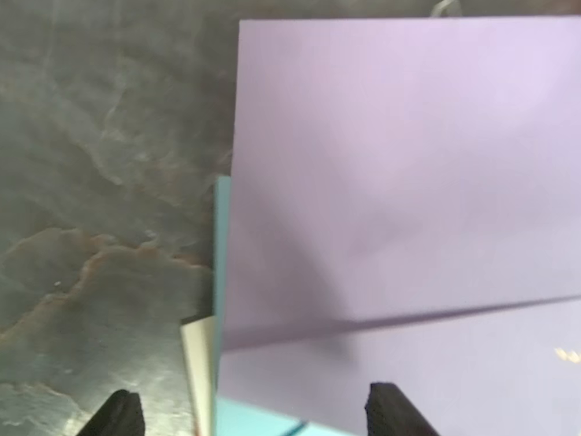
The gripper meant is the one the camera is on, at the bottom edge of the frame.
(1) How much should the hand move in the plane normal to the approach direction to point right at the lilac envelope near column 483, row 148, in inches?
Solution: Right: 2.8 inches / up: 1.8 inches
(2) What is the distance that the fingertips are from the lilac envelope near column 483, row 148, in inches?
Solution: Approximately 3.9 inches
